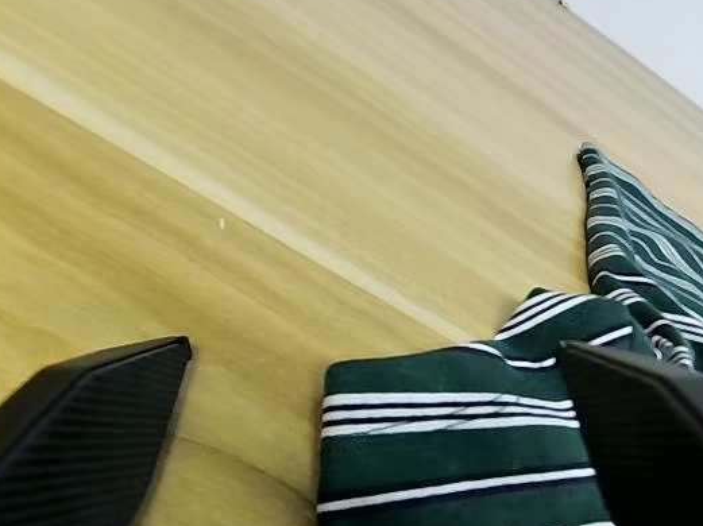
| depth order point [414, 185] vs point [257, 374] - farther | point [414, 185] |
| point [356, 444] observed depth (inches) | 3.9 |
| depth of point [151, 420] (inches) | 2.9 |
